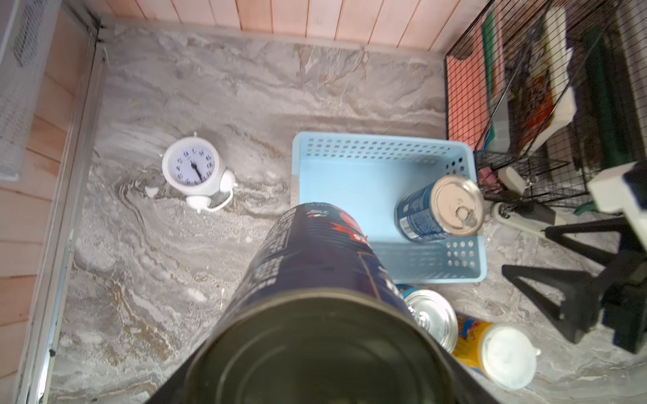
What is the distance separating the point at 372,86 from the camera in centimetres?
46.6

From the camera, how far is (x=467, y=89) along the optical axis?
1.341 feet

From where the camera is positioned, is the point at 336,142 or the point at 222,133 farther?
the point at 222,133

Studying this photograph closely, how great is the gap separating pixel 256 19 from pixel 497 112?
46.9 cm

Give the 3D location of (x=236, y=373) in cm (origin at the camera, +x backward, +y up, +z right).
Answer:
(-6.9, -4.7, -2.5)

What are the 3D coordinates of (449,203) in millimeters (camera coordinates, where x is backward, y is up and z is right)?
(-315, 3, 182)

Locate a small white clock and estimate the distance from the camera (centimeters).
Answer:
(192, 166), 36.4 centimeters

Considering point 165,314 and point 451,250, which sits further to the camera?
point 451,250

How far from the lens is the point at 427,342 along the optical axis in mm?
69

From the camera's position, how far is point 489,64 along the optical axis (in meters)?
0.360

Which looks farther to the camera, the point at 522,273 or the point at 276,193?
the point at 276,193

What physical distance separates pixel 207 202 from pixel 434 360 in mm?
383

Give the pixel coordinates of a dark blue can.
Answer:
(315, 266)

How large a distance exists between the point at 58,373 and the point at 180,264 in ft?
0.675

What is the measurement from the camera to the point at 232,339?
2.60 inches

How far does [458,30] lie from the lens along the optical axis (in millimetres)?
465

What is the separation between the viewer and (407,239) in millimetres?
413

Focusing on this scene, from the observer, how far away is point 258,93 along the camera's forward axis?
1.429ft

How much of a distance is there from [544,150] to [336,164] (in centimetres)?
43.9
